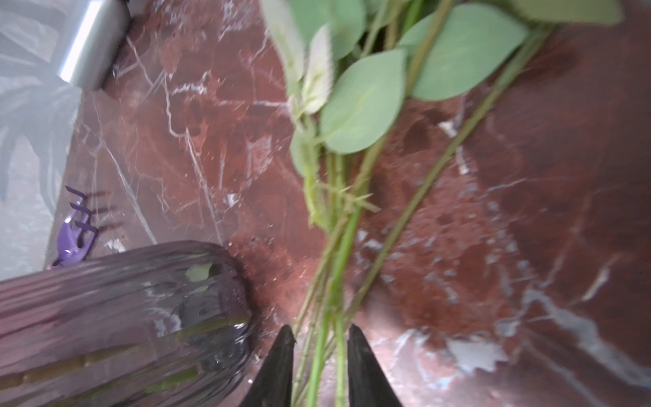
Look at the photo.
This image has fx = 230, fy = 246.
Relative to the TCP, is the green stem seen at [410, 16] off to the right? (yes/no) -> yes
How far ahead of the fingertips, in the direction they point, is the purple hand fork? Tell me briefly. -> The purple hand fork: 19.3cm.
In gripper-forward terms, how far away is the green stem seen at [410, 16] from the tips? Tell me briefly. -> Something like 5.4cm.
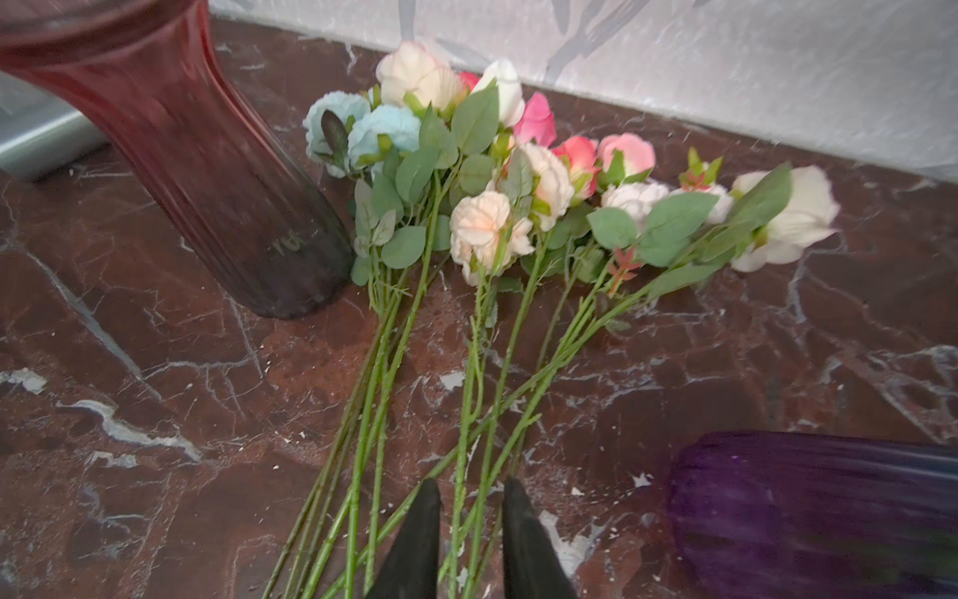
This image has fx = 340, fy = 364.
Relative to the TCP, is the vase seen at [124, 57] off to the right? (yes/no) -> no
How far ahead of the fingertips, in the direction they point, is the vase seen at [124, 57]? Tell me briefly. -> The vase seen at [124, 57]: 8.2cm.
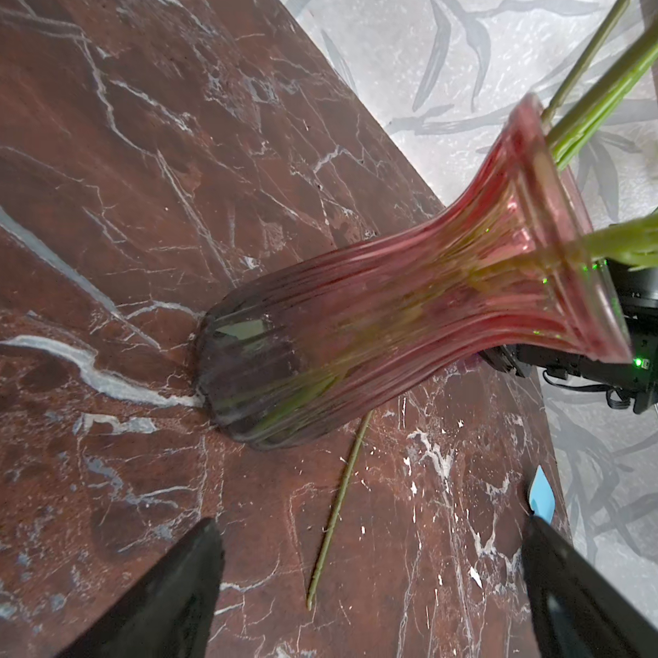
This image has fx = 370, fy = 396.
Relative to the TCP, is the pink vase off to the right? (yes/no) -> no
How far ahead of the fingertips, in the direction they point, is the stem seen at [356, 446]? Tell me briefly. -> The stem seen at [356, 446]: 18.1cm.
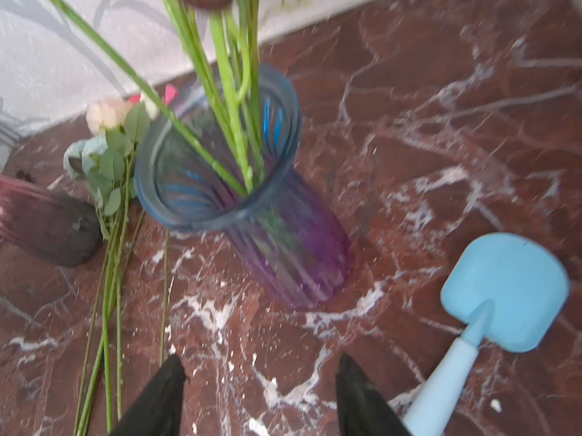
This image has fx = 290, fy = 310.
Relative to the TCP, is the blue scoop off to the right? (yes/no) -> yes
How far ahead of the fingertips, in the direction they point, is the blue scoop? Tell me briefly. -> The blue scoop: 13.0cm.
